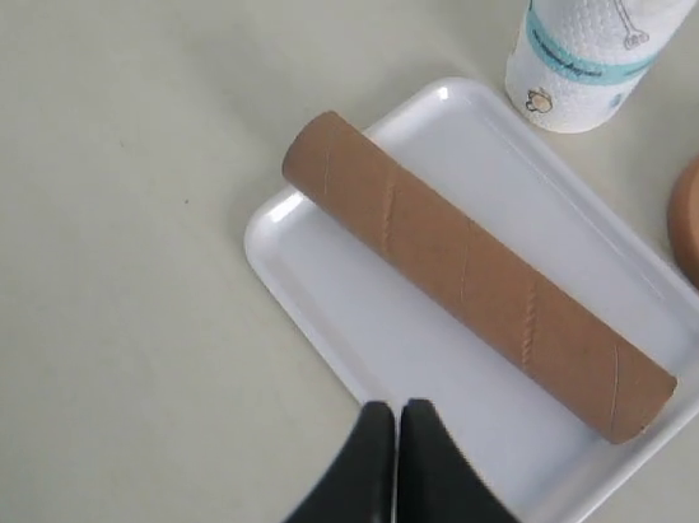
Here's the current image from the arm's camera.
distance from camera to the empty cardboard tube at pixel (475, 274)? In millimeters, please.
It's about 341 mm away.
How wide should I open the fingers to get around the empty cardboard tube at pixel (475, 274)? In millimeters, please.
Best guess: 48 mm.
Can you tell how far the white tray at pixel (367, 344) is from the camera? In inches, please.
Roughly 14.9 in.
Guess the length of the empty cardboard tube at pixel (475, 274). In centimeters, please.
Around 24.4 cm long.
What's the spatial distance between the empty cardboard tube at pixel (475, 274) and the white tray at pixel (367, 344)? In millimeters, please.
Around 83 mm, point to point.
